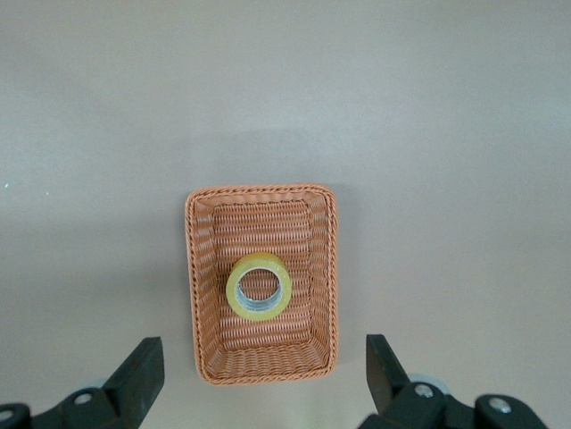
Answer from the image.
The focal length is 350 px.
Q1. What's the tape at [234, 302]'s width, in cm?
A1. About 11.1 cm.

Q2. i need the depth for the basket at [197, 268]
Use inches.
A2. About 22.2 in.

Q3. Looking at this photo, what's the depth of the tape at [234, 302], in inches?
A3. About 23.0 in.

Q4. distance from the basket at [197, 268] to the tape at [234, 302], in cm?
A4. About 8.5 cm.

